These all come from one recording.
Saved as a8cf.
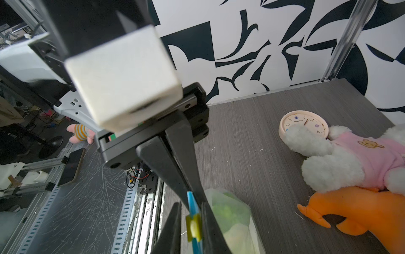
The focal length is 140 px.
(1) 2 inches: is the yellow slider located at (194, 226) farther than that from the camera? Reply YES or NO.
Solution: YES
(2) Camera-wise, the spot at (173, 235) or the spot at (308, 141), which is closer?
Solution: the spot at (173, 235)
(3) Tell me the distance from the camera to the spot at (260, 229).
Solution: 13.8 inches
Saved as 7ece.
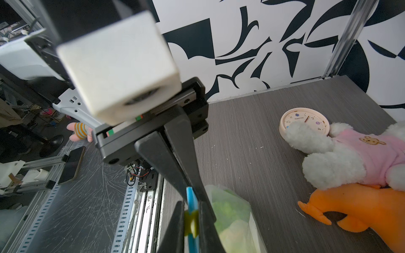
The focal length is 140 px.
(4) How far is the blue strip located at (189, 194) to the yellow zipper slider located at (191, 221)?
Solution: 0.7 inches
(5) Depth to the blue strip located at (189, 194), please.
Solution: 3.8 inches
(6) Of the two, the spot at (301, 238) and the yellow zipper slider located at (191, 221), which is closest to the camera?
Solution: the yellow zipper slider located at (191, 221)
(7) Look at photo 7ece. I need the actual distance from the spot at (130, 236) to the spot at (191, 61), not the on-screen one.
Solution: 23.7 inches
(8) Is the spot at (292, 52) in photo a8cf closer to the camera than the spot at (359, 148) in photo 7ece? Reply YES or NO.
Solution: NO
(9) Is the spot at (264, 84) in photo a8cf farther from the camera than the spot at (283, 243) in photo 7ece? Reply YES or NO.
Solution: YES
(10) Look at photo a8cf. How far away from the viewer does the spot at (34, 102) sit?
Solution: 13.6 inches
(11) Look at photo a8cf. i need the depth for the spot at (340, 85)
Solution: 20.9 inches
